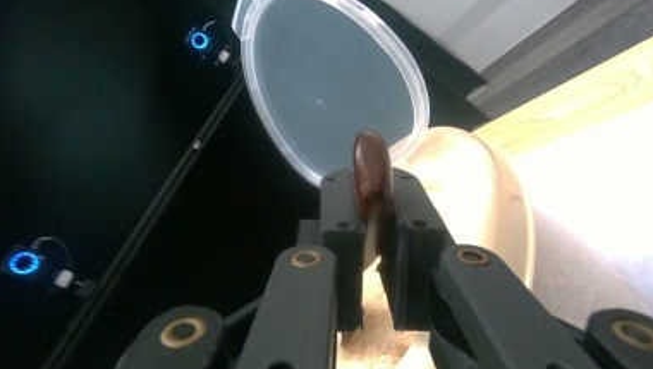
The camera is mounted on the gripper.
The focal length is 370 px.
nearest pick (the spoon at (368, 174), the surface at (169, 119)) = The spoon at (368, 174)
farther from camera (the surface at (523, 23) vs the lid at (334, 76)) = The surface at (523, 23)
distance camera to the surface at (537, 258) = 15.4 cm
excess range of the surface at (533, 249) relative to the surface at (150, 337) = 8.5 cm
